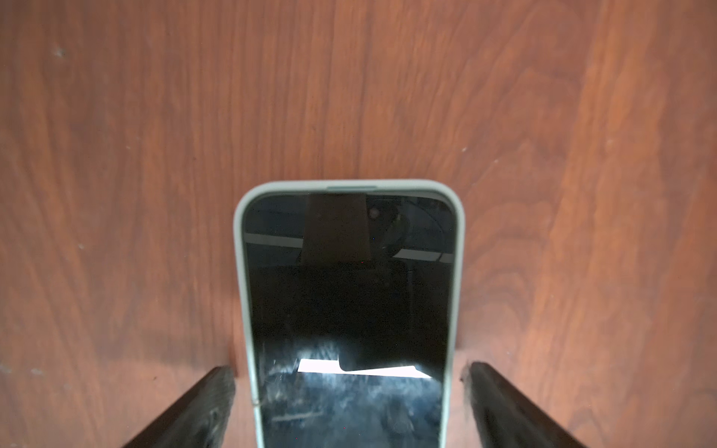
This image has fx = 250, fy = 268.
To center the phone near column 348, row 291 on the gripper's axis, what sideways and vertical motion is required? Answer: Aligning the claw with the phone near column 348, row 291 in gripper coordinates takes 0.1 in to the left and 1.0 in up.
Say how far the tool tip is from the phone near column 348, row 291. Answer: Measured at the fingertips, my distance to the phone near column 348, row 291 is 1.1 in.
